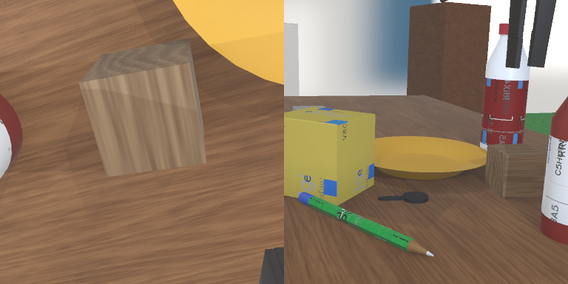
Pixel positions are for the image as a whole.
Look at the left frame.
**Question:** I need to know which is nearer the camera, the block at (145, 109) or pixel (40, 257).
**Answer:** The block at (145, 109) is closer.

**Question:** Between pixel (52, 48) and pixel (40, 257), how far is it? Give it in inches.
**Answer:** My estimate is 5.2 in.

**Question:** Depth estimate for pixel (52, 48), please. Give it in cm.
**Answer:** Maybe 18.8 cm.

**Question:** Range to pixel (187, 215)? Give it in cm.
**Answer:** Roughly 22.3 cm from the viewpoint.

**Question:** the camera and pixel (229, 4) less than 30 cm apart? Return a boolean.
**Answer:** true

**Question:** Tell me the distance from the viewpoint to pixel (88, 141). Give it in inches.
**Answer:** Around 8.2 in.

